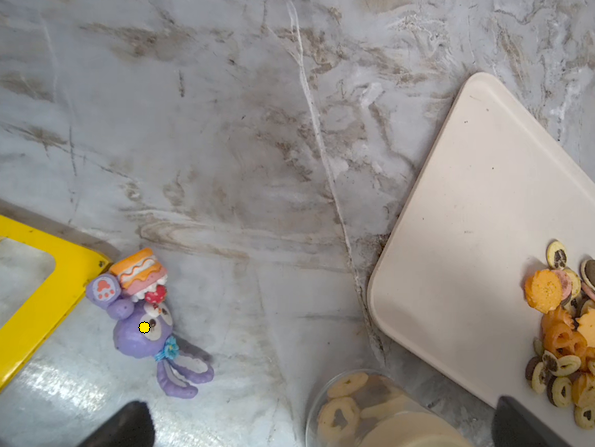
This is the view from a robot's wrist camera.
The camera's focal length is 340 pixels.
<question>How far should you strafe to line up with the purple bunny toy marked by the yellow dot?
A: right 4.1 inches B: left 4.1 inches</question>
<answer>B</answer>
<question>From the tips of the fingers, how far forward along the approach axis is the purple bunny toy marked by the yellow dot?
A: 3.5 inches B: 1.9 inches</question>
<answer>A</answer>
